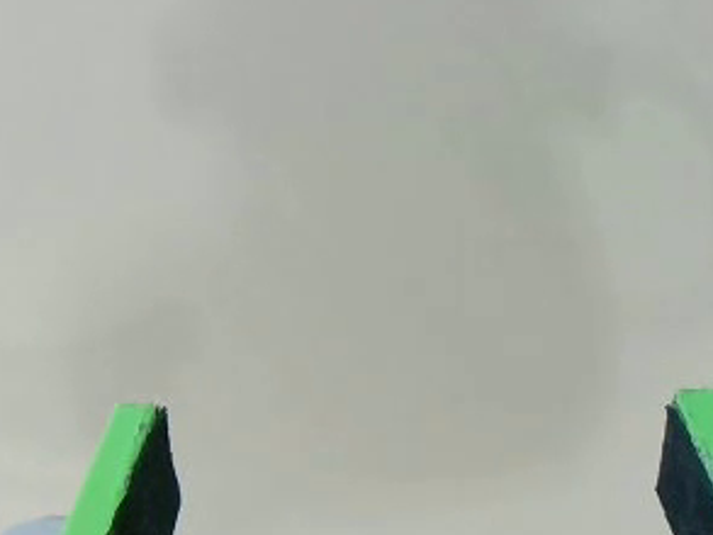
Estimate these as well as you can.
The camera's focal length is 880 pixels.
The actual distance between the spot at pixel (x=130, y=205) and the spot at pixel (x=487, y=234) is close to five inches.
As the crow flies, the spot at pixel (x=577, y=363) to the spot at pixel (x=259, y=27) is seven inches.
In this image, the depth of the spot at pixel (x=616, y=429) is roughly twelve inches.
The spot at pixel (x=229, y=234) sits thirteen inches from the camera.
